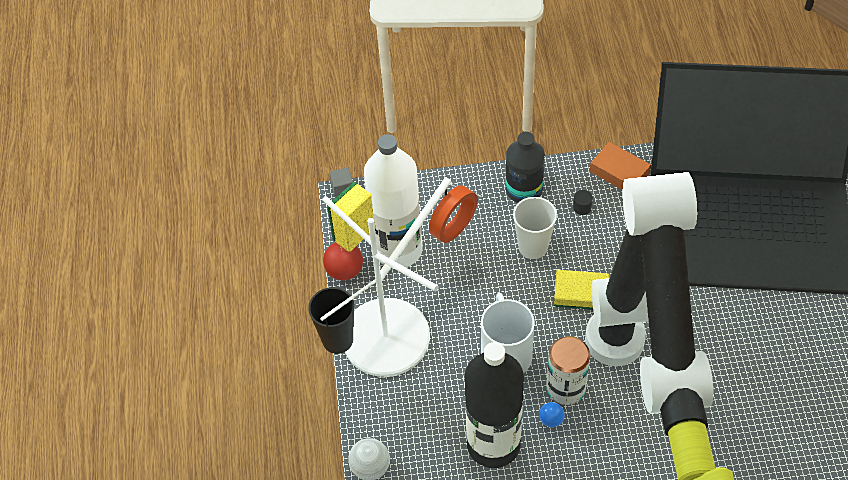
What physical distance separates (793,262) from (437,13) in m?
1.322

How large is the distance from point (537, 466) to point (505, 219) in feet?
1.596

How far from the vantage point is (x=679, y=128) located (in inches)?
92.50

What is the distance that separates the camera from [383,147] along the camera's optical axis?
6.819ft

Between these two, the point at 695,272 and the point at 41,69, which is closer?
the point at 695,272

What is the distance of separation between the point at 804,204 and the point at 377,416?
0.863 meters

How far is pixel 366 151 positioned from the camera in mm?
3624

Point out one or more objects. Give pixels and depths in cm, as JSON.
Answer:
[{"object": "bottle", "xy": [524, 168], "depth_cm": 229.8}]

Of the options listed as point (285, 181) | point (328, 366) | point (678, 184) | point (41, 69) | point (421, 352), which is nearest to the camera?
point (678, 184)

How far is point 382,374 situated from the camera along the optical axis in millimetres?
2190

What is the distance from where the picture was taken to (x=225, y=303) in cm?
336.7

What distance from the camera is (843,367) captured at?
217.4cm

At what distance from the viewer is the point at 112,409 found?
10.532ft

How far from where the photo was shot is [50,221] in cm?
353.5

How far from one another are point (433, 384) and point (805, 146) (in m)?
0.803

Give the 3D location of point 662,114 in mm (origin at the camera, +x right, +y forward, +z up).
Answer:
(429, 2340, 226)

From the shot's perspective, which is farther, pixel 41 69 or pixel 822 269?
pixel 41 69

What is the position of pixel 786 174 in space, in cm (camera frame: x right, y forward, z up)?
(66.1, 237.1, 12.0)
